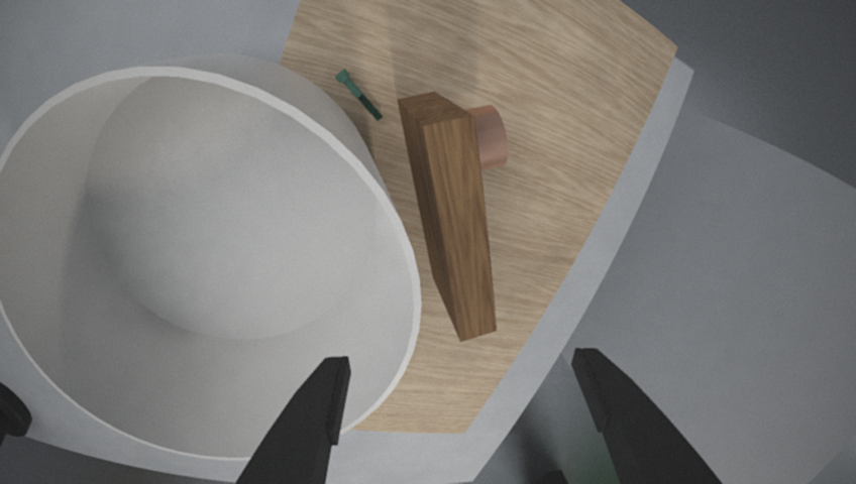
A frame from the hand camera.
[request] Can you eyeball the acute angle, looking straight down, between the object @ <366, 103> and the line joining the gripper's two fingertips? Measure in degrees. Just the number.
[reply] 54
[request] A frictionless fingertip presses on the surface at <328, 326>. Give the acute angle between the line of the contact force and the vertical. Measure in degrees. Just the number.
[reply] 88
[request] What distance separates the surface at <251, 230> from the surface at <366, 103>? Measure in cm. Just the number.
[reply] 11.1
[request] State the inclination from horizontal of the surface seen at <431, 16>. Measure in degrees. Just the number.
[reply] 0
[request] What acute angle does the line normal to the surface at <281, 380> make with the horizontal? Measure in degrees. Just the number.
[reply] 2
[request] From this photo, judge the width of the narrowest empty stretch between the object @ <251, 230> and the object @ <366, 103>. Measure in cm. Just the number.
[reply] 1.0
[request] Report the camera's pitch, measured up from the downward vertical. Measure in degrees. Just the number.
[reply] 33
